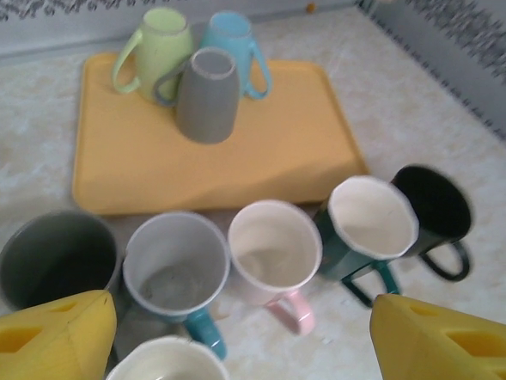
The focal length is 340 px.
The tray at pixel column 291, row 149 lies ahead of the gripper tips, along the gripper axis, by 38.5 cm.
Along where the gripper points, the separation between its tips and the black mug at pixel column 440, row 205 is 26.3 cm.
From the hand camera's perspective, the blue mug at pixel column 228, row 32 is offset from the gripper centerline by 6.0 cm up.
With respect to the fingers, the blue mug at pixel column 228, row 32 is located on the left.
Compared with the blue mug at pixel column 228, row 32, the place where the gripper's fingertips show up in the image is lower.
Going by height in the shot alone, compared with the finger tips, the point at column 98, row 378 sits lower.
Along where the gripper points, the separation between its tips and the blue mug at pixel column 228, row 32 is 39.7 cm.
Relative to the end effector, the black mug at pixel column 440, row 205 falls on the right.
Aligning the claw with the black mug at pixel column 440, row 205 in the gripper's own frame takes 22.2 cm right and 11.3 cm down.
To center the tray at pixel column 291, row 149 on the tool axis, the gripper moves 6.8 cm right and 9.2 cm down.
